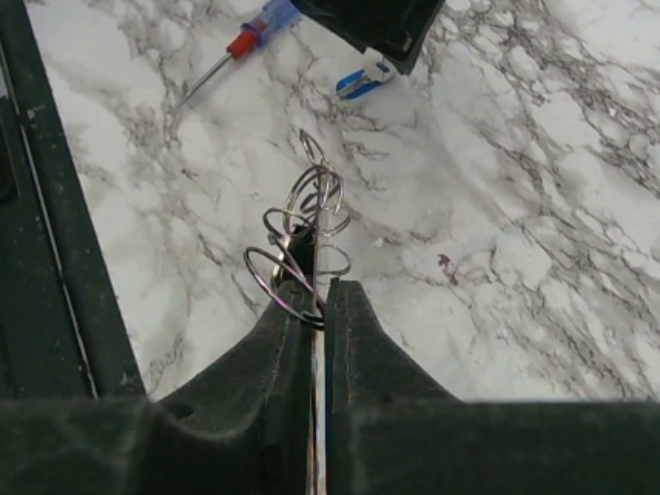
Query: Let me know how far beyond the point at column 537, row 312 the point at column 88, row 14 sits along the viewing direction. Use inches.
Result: 6.3
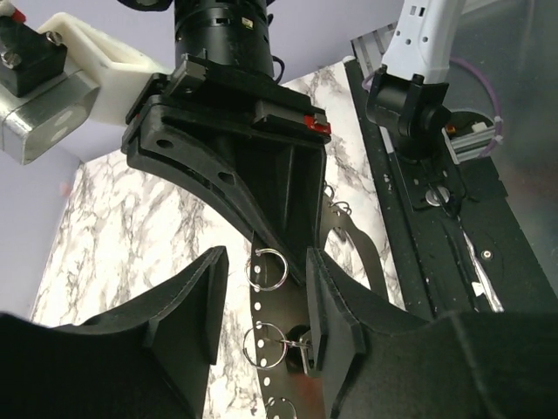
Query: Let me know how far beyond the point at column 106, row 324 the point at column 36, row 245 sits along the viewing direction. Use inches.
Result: 26.4
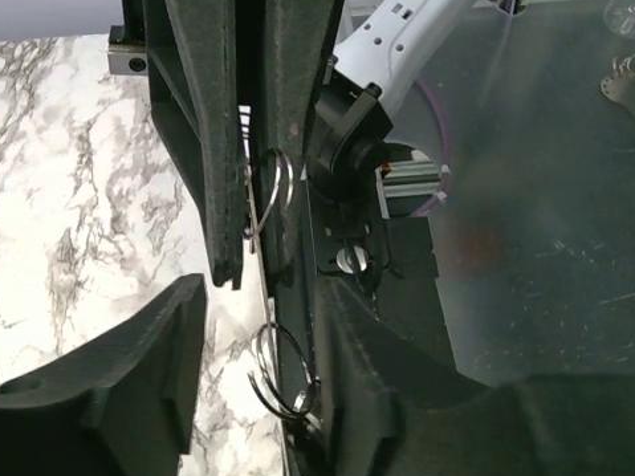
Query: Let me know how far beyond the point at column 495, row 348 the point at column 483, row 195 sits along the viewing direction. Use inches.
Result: 3.0
